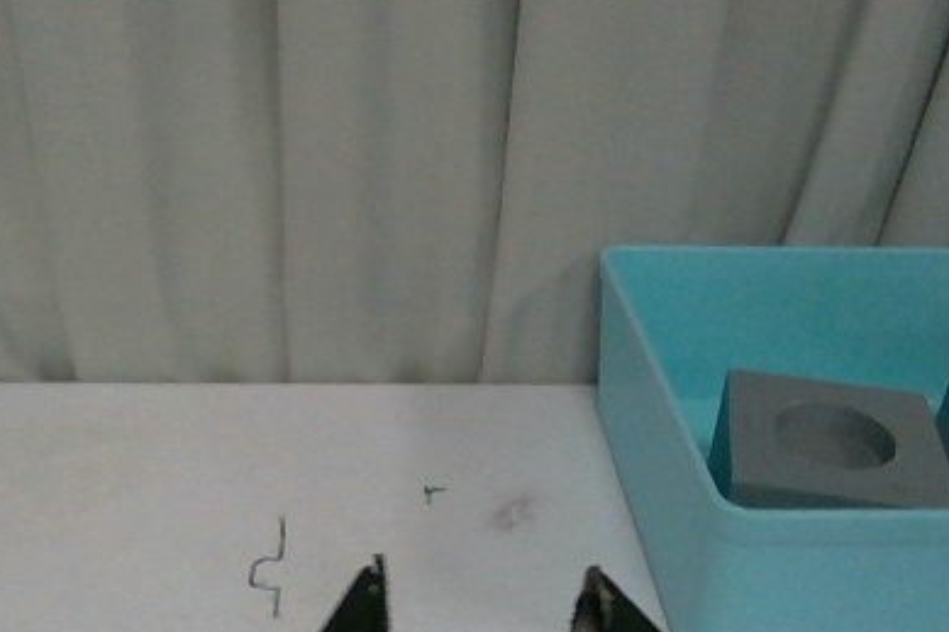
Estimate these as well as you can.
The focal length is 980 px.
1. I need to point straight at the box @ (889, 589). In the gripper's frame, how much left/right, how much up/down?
Move the gripper 19.0 centimetres to the right and 19.0 centimetres down.
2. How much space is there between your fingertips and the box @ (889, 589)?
33.7 centimetres in a straight line.
